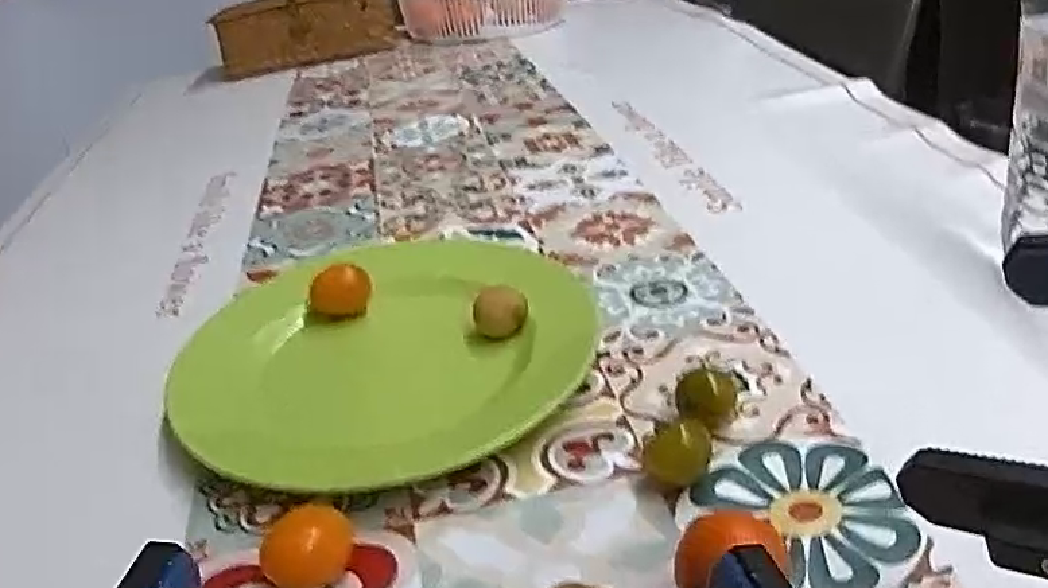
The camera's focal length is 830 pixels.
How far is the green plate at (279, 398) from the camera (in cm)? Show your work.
Physical size ~ 21.7 cm
Edges: (166, 403), (598, 327)
Apparent size = sqrt((598 - 166)**2 + (403 - 327)**2) = 439 px
Depth = focal length * physical size / apparent size = 830 * 21.7 / 439 = 41.0 cm
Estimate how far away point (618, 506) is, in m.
0.319
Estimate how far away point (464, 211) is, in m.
0.590
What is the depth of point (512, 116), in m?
0.763
